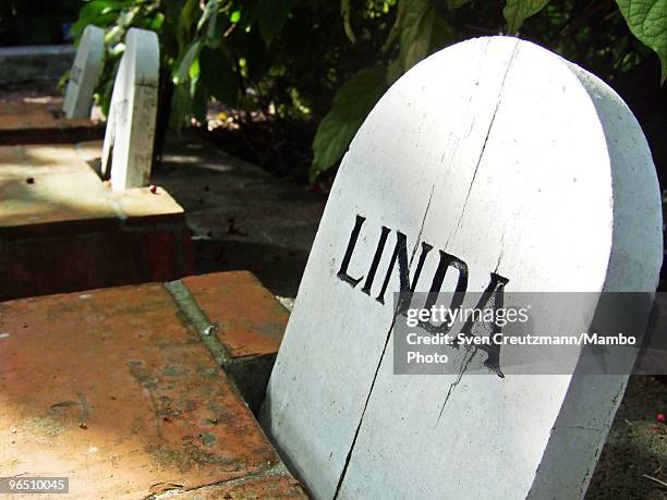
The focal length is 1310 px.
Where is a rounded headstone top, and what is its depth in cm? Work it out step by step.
Position in the image: (507, 168)
Edges: (363, 129), (657, 210)
Size in pixels = √((657 − 363)² + (210 − 129)²) = 305 px
True size ≈ 27.3 cm
Distance from the camera = focal length × true size / size in pixels = 1310 × 27.3 / 305 = 117.3 cm
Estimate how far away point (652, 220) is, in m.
1.083
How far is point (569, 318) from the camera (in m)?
1.087
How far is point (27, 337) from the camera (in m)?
1.492
